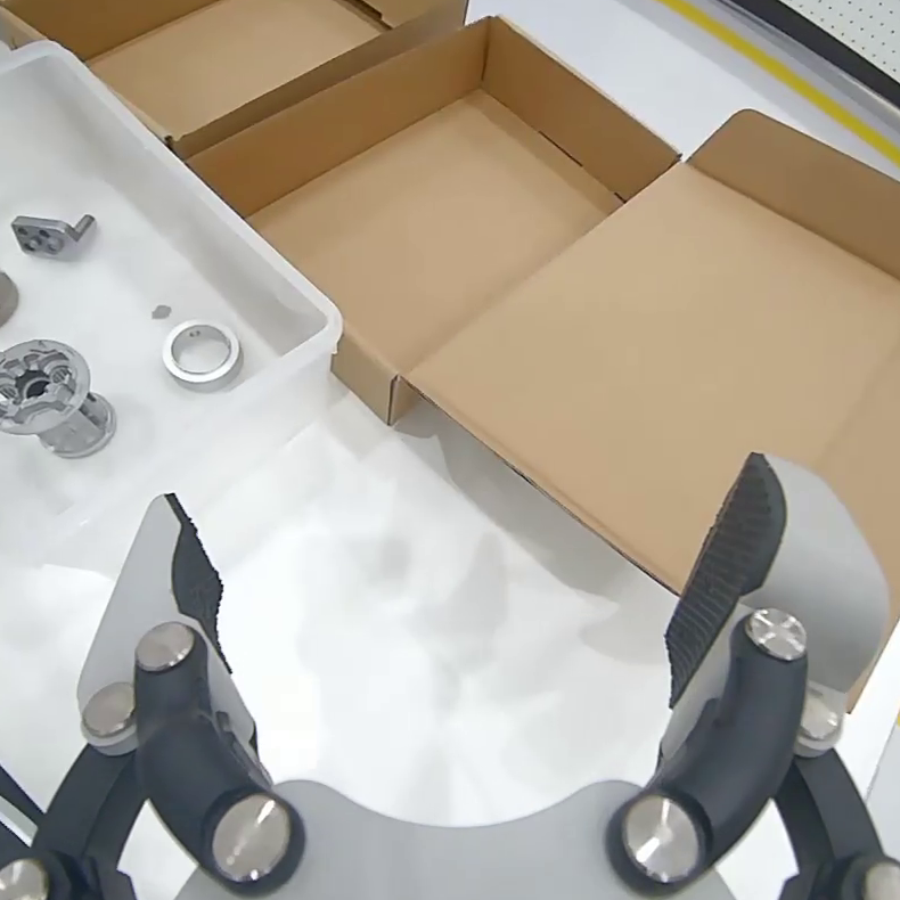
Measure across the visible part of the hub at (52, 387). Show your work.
Physical span ≈ 5.2 cm
Edges: (32, 435), (71, 346)
Apparent span = √((71 − 32)² + (435 − 346)²) = 97 px
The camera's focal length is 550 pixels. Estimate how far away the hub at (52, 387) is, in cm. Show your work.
Depth = focal length × physical span / apparent span = 550 × 5.2 / 97 = 29.5 cm
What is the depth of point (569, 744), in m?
0.315
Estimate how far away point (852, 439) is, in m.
0.299
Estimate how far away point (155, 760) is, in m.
0.068
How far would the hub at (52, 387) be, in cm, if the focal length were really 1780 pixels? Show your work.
Depth = focal length × physical span / apparent span = 1780 × 5.2 / 97 = 95.4 cm
